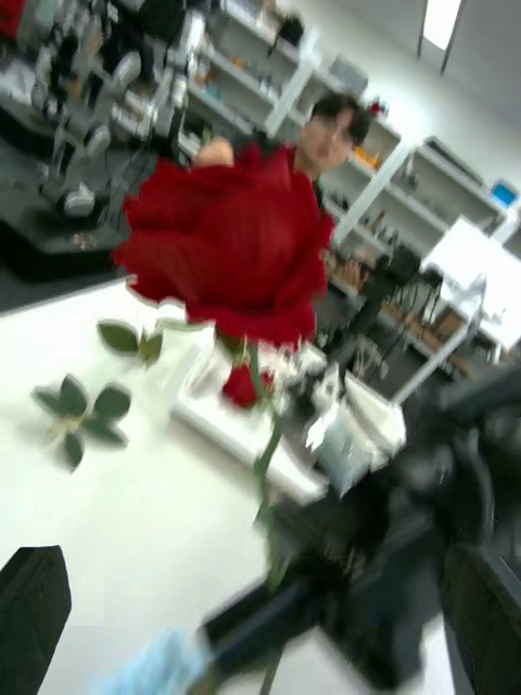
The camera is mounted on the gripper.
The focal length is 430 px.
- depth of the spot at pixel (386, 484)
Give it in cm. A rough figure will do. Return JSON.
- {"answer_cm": 23}
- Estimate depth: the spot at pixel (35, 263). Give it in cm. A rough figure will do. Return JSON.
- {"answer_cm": 190}
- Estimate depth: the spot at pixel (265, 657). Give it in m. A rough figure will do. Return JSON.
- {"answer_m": 0.22}
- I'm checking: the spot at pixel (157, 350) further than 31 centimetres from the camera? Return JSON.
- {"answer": true}
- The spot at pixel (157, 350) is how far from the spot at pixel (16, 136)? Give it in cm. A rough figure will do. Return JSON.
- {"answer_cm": 282}
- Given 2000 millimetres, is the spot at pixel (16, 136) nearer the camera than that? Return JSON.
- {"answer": false}
